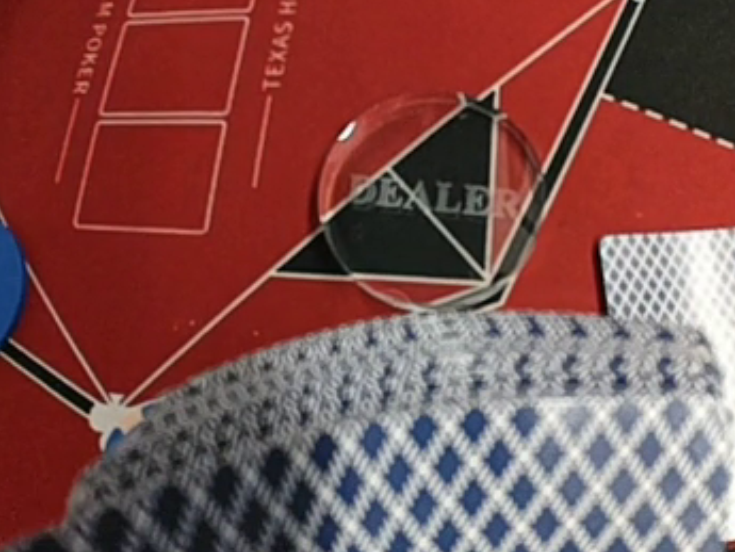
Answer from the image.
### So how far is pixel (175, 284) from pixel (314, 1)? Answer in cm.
about 9.7 centimeters

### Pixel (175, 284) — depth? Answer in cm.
about 20.0 centimeters

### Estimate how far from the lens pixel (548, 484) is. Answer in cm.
about 5.1 centimeters

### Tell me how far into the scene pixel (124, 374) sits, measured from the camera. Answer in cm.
about 19.6 centimeters

